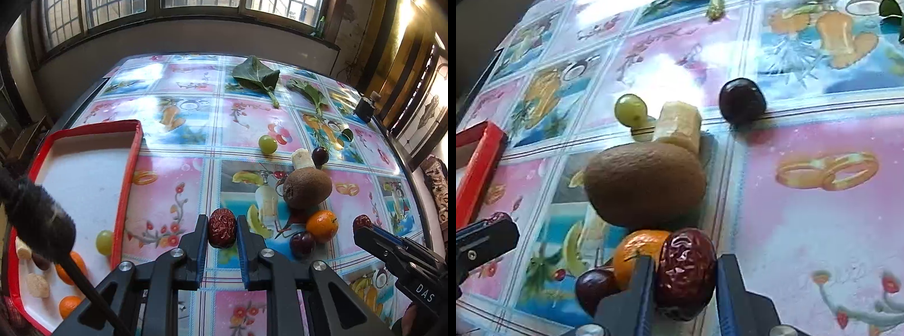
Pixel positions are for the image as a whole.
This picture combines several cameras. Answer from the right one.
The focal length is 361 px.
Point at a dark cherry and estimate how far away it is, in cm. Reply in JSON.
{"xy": [742, 103], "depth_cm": 20.0}
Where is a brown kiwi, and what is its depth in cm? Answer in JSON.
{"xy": [645, 185], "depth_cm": 17.0}
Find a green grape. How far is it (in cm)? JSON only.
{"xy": [630, 110], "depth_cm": 24.1}
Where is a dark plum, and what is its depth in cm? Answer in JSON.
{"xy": [596, 289], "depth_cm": 16.3}
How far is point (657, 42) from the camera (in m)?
0.314
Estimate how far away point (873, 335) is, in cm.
12.0
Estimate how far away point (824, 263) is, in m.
0.147
